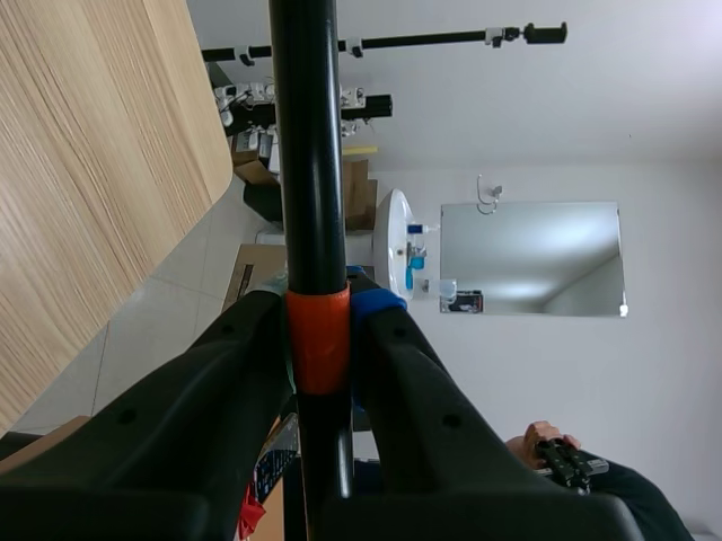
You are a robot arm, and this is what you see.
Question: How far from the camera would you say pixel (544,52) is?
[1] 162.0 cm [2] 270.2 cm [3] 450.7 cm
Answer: [1] 162.0 cm

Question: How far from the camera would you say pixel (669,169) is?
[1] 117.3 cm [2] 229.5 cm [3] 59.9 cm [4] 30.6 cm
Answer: [2] 229.5 cm

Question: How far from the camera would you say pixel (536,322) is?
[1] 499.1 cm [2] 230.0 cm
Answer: [2] 230.0 cm

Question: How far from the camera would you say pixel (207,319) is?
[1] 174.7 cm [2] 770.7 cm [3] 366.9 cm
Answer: [1] 174.7 cm

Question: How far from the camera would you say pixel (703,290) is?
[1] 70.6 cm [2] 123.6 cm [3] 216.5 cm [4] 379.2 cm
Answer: [3] 216.5 cm

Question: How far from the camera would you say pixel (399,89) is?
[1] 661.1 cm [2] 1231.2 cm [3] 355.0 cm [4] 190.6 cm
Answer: [4] 190.6 cm

